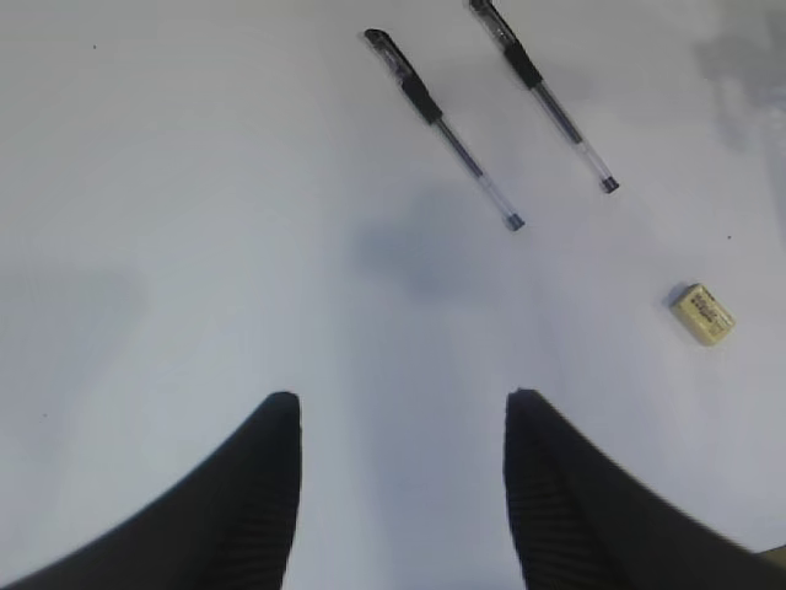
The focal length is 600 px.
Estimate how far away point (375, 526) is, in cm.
31.8
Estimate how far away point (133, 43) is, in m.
0.346
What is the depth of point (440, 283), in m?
0.351
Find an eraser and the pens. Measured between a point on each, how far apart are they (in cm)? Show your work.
Eraser: at (703, 312), depth ≈ 36.6 cm
Pens: at (442, 127), depth ≈ 36.7 cm
Gap in the image plane ≈ 19.2 cm
Depth gap = 36.7 − 36.6 = 0.1 cm
Total distance = √(gap in the image plane² + depth gap²) = √(19.2² + 0.1²) = 19.2 cm
